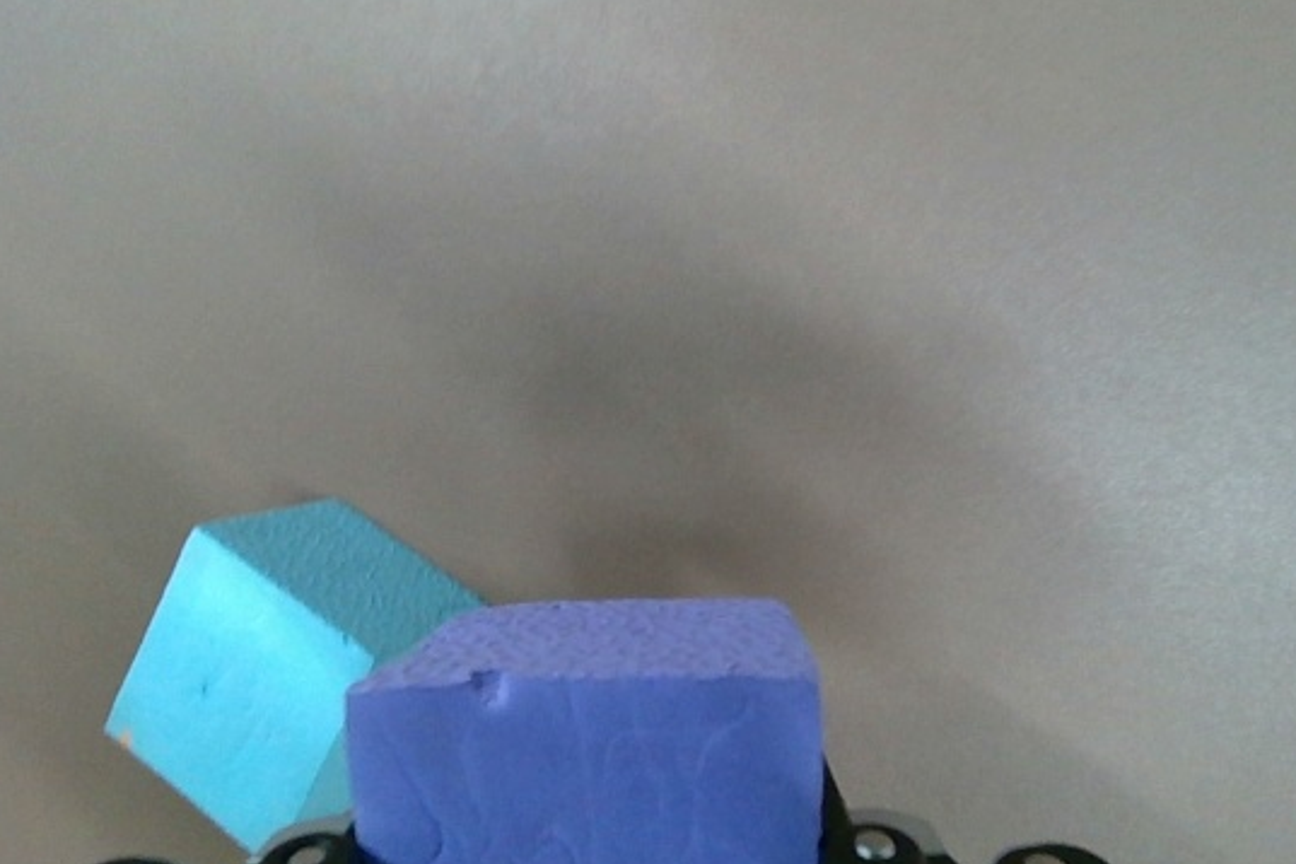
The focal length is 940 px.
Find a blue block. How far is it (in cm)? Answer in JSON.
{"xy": [283, 604], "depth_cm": 22.0}
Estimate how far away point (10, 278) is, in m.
0.307
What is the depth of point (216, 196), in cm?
28.5
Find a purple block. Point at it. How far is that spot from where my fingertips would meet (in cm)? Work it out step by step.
Where the fingertips would meet: at (617, 756), depth ≈ 16.4 cm
Purple block: at (590, 775), depth ≈ 10.8 cm
Forward = object depth - fingertip depth = 10.8 - 16.4 = -5.6 cm
Right of the fingertips ≈ 0.0 cm
Down from the fingertips ≈ -1.8 cm
Straight-line distance = sqrt(forward^2 + right^2 + down^2) = sqrt((-5.6)^2 + 0.0^2 + (-1.8)^2) = 5.9 cm
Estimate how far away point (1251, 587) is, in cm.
21.3
